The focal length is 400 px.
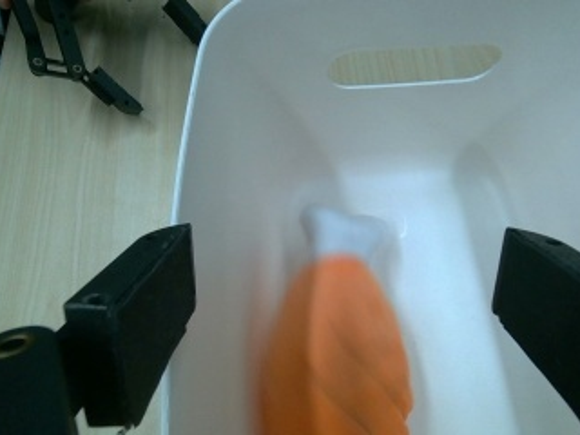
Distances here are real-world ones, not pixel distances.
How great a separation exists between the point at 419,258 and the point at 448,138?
0.081 metres

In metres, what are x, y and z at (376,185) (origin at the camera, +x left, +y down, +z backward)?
(-0.061, -0.023, -0.278)

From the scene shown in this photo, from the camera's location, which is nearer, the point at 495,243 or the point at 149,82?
the point at 495,243

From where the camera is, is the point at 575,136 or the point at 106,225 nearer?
the point at 575,136

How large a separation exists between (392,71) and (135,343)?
1.001ft

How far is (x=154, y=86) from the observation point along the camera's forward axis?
1.068 feet

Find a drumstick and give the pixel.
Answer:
(339, 354)

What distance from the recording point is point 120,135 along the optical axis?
30.9cm

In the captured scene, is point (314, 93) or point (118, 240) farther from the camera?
point (118, 240)

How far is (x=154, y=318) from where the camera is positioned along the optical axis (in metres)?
0.076

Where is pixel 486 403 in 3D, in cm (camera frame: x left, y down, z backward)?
(-11.4, 10.8, -22.3)

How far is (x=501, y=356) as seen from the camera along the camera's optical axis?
231mm

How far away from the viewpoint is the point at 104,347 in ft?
0.211

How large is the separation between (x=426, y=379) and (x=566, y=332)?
0.175 metres

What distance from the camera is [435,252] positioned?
25.7cm

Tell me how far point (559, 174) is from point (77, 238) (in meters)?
0.308

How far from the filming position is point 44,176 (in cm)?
29.9

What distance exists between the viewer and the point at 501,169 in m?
0.254
